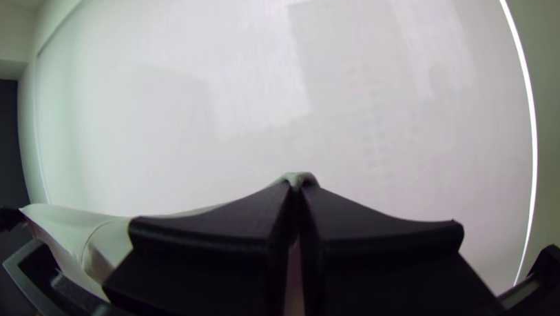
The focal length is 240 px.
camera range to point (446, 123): 14.8 inches
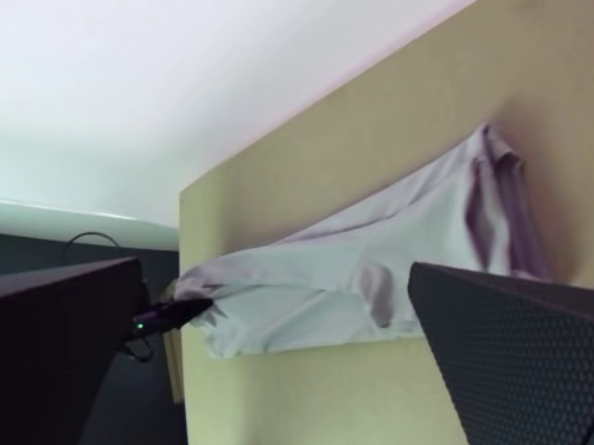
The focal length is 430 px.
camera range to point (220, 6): 17.3 inches
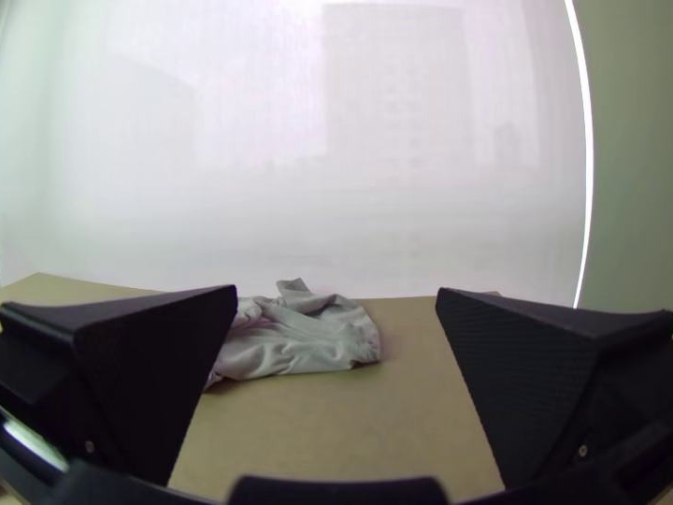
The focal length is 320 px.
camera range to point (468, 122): 20.9 inches
